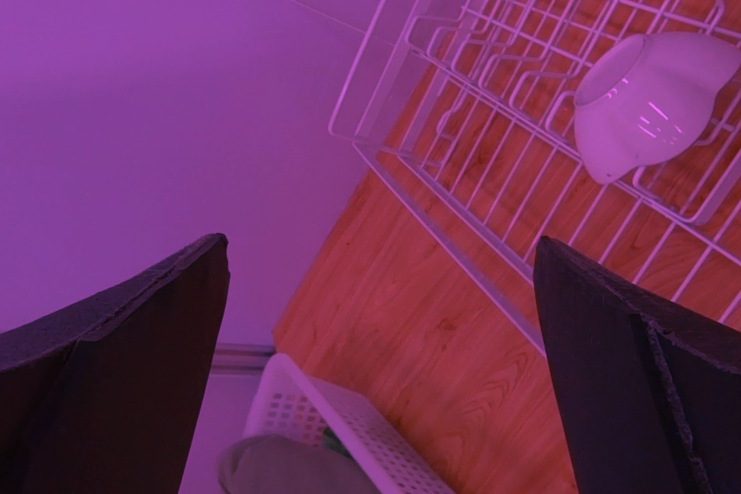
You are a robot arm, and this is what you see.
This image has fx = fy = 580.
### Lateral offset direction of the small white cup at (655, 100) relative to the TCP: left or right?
The small white cup at (655, 100)? right.

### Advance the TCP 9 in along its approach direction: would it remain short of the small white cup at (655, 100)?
no

